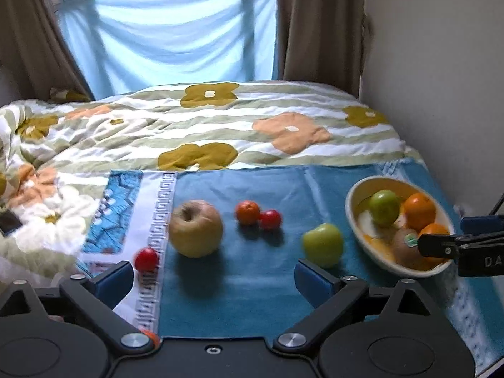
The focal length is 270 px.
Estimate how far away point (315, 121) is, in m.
0.968
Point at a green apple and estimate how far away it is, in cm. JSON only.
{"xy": [322, 243], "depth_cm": 29.5}
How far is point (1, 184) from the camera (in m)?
0.721
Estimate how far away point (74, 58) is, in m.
1.301
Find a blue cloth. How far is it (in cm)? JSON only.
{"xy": [135, 41], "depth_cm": 133.3}
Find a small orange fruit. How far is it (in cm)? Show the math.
Location: (246, 210)
Edges: (235, 212), (260, 212)
Span in pixels = 260 - 235 = 25 px
Actual span ≈ 3.5 cm
Depth = focal length * actual span / span in pixels = 270 * 3.5 / 25 = 37.8 cm
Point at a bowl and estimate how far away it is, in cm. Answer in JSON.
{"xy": [375, 239], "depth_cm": 33.2}
